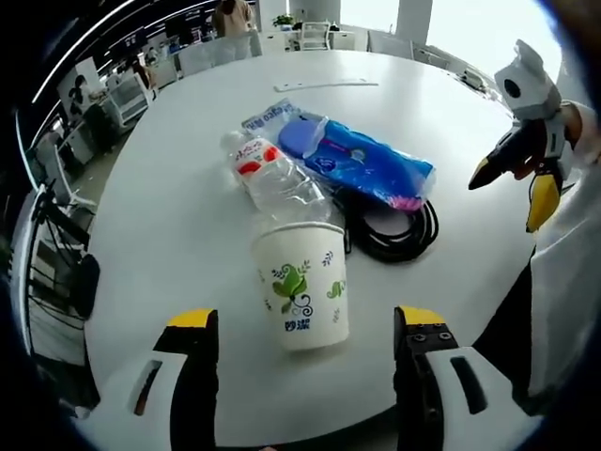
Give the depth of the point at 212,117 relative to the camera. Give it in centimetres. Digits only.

34.1

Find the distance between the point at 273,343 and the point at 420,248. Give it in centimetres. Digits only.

16.8

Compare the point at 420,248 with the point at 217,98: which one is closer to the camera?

point at 420,248

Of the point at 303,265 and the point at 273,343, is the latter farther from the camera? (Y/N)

Y

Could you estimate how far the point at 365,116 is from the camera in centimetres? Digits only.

32.7

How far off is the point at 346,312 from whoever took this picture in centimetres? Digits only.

12.7

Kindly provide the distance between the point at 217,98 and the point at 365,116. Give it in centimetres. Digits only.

37.2

